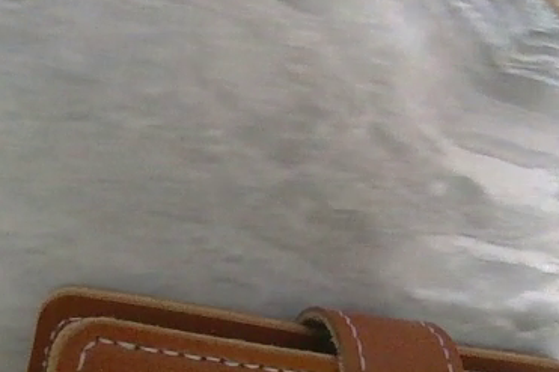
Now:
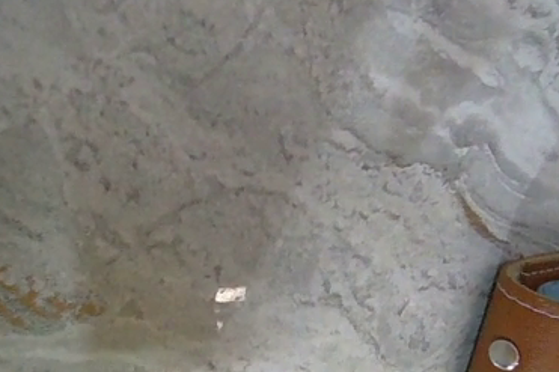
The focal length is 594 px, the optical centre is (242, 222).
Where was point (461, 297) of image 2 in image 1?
out of view
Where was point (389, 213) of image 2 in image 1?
out of view
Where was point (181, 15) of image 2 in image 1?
[223, 283]
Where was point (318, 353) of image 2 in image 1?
out of view
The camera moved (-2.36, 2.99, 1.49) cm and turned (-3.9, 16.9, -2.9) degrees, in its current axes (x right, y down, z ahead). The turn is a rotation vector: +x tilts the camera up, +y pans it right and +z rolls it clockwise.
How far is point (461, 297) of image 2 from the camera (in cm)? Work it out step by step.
Match in image 1: out of view, so can't triangulate
Depth by eye ≈ 13.3 cm
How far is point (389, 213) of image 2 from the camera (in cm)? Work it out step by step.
Match in image 1: out of view, so can't triangulate
Depth by eye ≈ 11.1 cm
